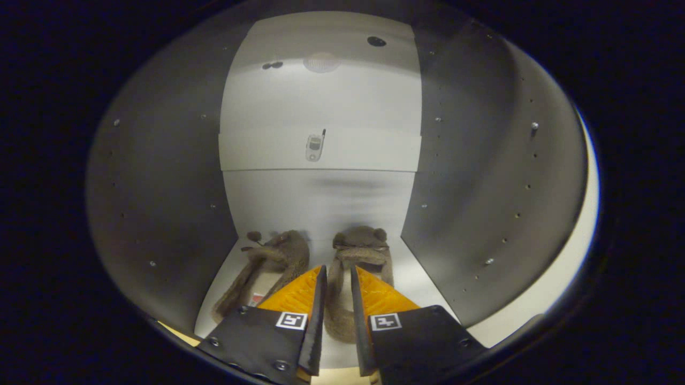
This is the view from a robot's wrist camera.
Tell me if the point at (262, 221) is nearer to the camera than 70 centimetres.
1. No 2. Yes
2
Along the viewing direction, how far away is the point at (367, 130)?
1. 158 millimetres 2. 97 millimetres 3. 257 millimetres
3
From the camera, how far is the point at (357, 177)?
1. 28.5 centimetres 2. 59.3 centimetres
1
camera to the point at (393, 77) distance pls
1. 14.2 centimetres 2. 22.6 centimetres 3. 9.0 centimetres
2
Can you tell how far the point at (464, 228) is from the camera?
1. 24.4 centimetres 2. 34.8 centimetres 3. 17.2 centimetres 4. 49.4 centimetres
3
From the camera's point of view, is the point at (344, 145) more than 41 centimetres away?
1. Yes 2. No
2
